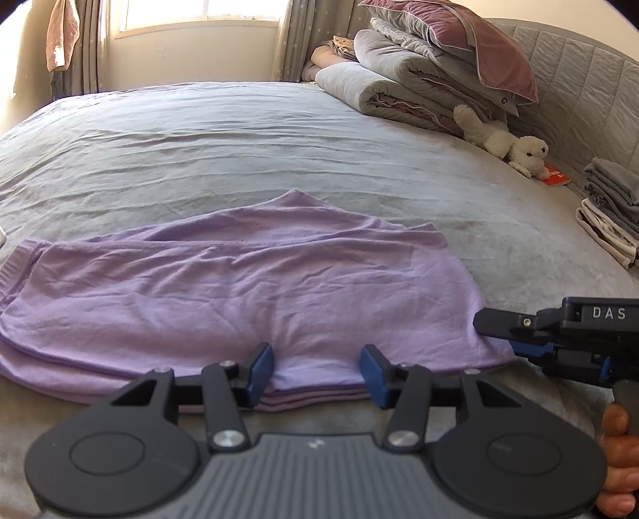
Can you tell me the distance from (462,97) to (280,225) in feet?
2.910

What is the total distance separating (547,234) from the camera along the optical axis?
1.207 feet

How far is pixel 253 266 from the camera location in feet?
0.650

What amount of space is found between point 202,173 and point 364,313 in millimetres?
261

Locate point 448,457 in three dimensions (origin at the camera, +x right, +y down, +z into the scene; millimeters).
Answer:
(28, 37, 49)

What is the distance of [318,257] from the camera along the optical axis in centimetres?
21.2

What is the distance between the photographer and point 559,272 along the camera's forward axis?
282 millimetres

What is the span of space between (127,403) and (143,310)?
3.86 inches

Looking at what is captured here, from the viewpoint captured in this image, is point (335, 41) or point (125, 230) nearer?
point (125, 230)

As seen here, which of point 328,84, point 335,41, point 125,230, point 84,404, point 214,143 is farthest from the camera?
point 335,41

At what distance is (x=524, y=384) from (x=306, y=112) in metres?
0.748

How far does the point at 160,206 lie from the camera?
0.840 ft

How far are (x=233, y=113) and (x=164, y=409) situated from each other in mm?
683

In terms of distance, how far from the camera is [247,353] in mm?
150

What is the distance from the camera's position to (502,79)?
1.896 feet

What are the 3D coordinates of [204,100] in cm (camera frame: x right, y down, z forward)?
(-33.3, -53.8, 72.9)

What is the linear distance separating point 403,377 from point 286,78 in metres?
2.518

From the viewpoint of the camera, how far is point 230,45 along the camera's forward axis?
176.8 centimetres

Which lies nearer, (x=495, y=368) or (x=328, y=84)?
(x=495, y=368)

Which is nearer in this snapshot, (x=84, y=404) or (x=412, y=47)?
(x=84, y=404)

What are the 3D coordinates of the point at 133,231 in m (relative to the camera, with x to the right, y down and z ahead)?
(-0.145, -0.039, 0.203)

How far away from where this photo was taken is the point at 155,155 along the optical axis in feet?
1.175

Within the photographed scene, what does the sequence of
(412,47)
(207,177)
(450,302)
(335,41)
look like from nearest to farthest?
1. (450,302)
2. (207,177)
3. (412,47)
4. (335,41)
